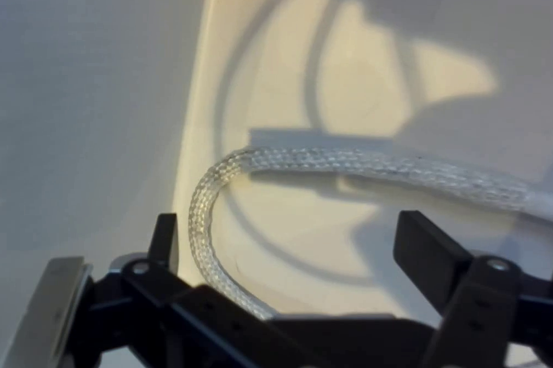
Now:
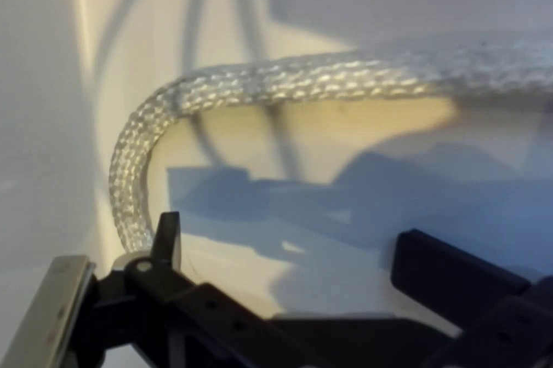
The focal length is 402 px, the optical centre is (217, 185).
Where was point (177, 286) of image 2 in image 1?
on the gripper
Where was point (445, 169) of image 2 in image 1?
out of view
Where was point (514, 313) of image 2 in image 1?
on the gripper
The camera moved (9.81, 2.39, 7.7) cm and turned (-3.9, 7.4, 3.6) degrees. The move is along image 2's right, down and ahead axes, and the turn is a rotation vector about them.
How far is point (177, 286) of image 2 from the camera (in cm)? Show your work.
In image 1: it moves with the camera, so can't triangulate
Depth by eye ≈ 10.4 cm
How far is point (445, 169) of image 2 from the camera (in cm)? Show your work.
In image 1: out of view, so can't triangulate
Depth by eye ≈ 13.6 cm
